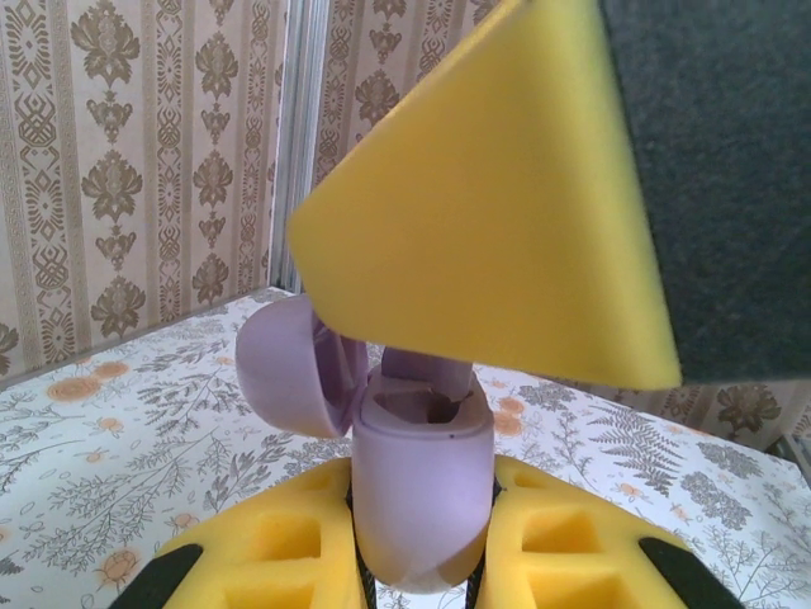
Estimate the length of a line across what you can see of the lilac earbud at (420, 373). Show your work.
True size ≈ 1.3 cm
Edge pixels: (381, 365), (471, 384)
Size in pixels = √((471 - 381)² + (384 - 365)²) = 92 px
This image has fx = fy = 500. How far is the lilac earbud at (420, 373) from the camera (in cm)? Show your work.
Depth = focal length × true size / size in pixels = 500 × 1.3 / 92 = 7.1 cm
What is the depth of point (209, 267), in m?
0.676
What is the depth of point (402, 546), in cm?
6.3
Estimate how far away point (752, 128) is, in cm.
3.6
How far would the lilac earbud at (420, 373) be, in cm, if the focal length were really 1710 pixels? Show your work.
Depth = focal length × true size / size in pixels = 1710 × 1.3 / 92 = 24.2 cm
